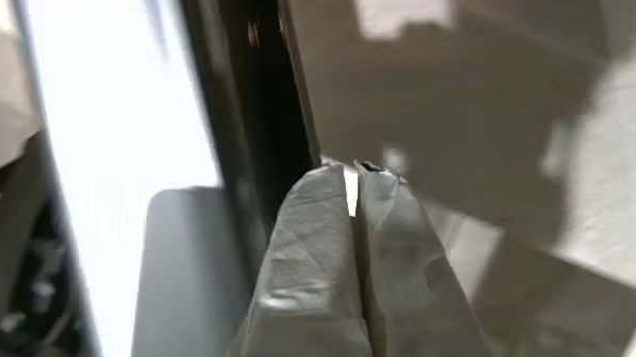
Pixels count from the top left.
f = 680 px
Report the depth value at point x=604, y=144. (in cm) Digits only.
38.5
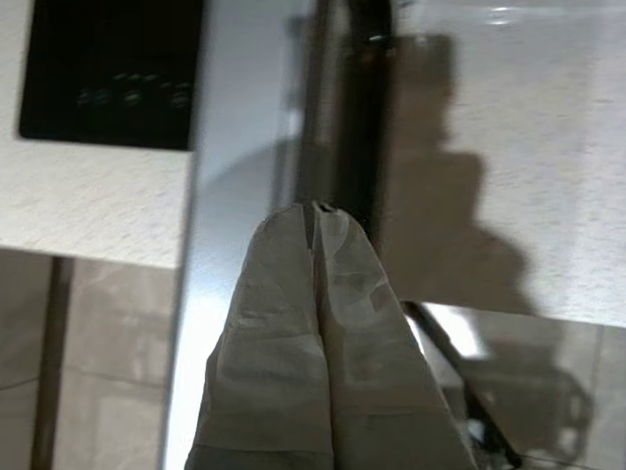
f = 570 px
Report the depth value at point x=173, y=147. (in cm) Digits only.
46.1
